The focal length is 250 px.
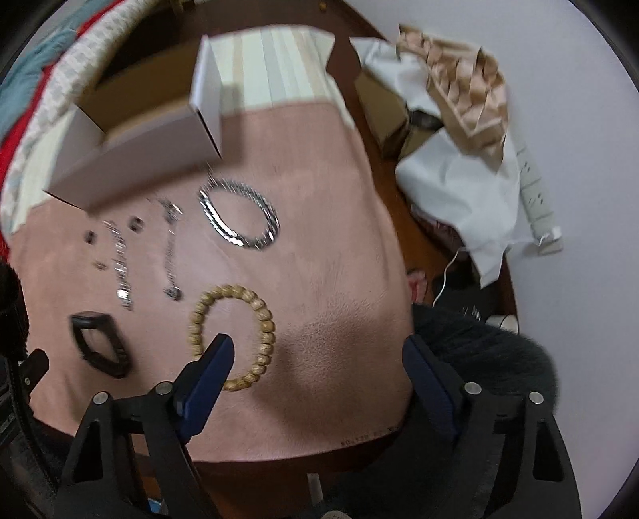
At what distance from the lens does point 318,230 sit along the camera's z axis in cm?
19.4

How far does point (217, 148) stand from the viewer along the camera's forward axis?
0.183 meters

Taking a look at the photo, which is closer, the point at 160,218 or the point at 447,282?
the point at 160,218

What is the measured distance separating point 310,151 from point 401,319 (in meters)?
0.167

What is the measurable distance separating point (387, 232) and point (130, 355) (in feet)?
0.860

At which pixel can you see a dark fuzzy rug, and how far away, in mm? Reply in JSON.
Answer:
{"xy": [479, 343], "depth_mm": 163}

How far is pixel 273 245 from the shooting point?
19.0 centimetres

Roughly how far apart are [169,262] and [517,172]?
2.426 ft

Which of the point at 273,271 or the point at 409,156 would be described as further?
the point at 409,156

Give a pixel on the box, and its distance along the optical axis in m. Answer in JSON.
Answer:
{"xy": [139, 131], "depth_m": 0.123}

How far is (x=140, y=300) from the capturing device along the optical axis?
175 mm

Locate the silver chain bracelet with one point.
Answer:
(239, 217)

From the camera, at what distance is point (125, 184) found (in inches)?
6.81

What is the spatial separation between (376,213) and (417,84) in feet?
2.023

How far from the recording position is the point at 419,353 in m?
0.090

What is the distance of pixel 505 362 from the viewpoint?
132 mm

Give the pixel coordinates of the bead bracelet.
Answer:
(236, 331)

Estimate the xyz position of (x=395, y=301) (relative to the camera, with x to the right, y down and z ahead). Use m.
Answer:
(0.065, 0.025, 0.196)

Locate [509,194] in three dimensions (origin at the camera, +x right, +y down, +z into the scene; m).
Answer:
(0.495, -0.198, 0.469)

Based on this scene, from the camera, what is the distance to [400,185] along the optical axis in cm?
61.5

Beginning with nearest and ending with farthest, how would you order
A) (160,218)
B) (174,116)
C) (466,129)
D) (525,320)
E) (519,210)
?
(174,116), (160,218), (466,129), (519,210), (525,320)

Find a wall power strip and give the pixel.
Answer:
(535,191)
